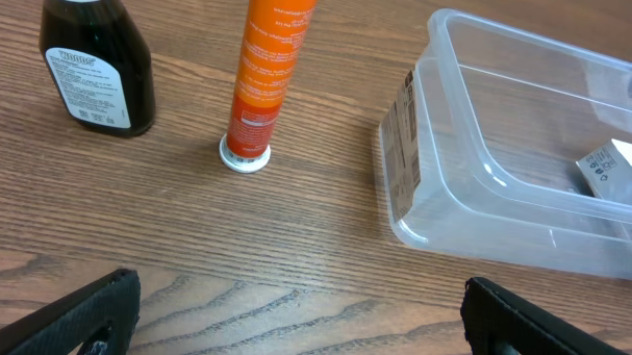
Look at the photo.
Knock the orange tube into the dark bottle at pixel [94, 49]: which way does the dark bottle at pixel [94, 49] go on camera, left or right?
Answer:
Left.
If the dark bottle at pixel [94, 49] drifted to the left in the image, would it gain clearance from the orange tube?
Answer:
Yes.
